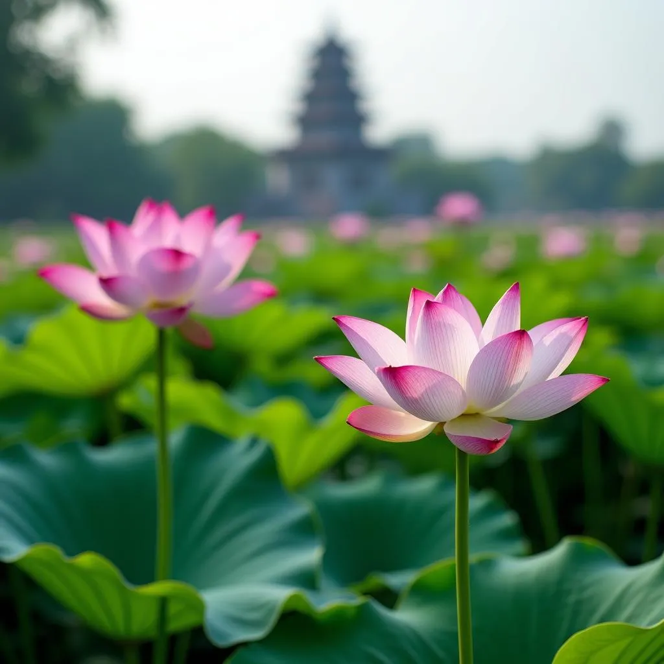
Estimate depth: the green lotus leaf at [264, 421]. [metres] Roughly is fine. roughly 1.5 m
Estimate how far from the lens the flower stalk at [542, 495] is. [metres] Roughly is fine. roughly 1.7 m
